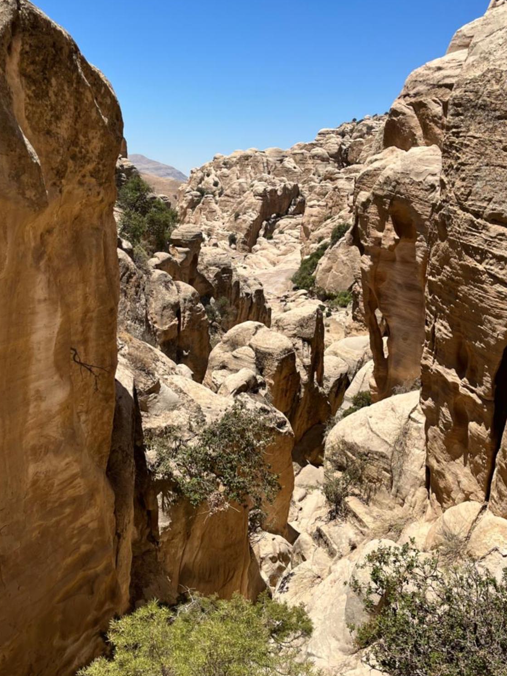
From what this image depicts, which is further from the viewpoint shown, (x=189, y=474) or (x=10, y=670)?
(x=189, y=474)

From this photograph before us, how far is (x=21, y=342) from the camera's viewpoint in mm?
6350

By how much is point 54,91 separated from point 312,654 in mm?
8739

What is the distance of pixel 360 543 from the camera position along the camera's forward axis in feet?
42.3

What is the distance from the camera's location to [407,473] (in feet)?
42.7

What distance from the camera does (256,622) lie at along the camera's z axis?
749 centimetres

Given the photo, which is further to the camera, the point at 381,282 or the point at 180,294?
the point at 180,294

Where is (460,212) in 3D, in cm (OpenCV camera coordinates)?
(375, -226, 1010)

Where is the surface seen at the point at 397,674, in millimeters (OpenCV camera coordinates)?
(1683, 3918, 6499)

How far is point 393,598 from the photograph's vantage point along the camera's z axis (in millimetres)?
7461

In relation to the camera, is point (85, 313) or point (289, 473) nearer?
point (85, 313)

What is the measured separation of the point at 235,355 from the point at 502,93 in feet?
46.7

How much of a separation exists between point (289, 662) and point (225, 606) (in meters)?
1.17

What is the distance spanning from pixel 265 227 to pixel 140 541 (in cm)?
6211

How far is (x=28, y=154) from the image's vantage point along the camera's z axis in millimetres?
5732

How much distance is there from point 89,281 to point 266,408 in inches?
339

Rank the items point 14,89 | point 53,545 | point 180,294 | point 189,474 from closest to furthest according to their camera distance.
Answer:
point 14,89
point 53,545
point 189,474
point 180,294

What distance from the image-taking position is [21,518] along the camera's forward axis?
670cm

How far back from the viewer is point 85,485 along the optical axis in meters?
7.74

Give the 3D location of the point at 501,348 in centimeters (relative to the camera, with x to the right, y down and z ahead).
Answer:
(427, 17, 958)

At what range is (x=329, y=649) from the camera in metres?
8.97

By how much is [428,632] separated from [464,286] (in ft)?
19.9

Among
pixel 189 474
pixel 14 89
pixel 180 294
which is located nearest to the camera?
pixel 14 89
